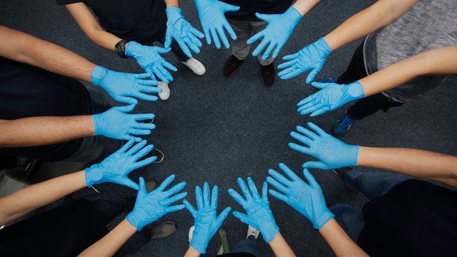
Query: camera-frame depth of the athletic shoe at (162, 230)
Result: Its depth is about 52.6 inches.
